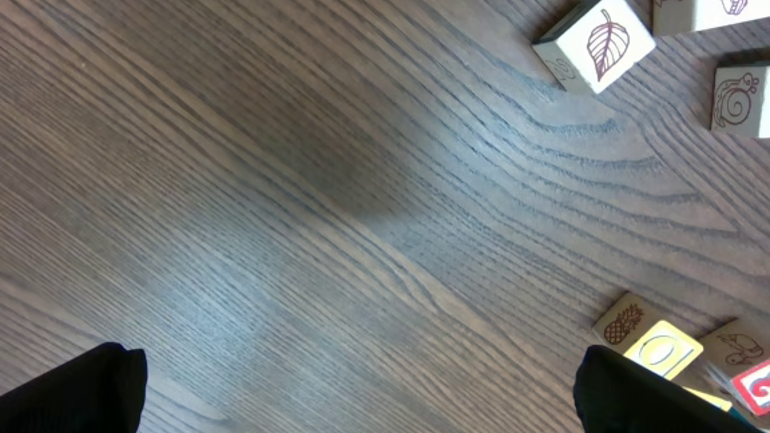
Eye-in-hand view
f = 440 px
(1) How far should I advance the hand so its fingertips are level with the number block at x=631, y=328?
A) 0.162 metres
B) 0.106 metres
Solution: B
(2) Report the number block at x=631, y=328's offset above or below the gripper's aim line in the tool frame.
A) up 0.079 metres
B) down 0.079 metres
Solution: B
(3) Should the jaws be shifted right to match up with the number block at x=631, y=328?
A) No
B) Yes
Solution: B
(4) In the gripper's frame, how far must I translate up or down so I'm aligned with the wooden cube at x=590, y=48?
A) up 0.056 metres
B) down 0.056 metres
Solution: A
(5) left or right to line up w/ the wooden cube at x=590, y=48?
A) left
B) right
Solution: B
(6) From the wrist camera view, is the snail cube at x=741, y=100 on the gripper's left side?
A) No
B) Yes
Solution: A
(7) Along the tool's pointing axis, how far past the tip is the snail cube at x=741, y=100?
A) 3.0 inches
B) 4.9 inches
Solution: B
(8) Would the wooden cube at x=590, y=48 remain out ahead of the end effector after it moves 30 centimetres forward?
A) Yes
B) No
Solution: B
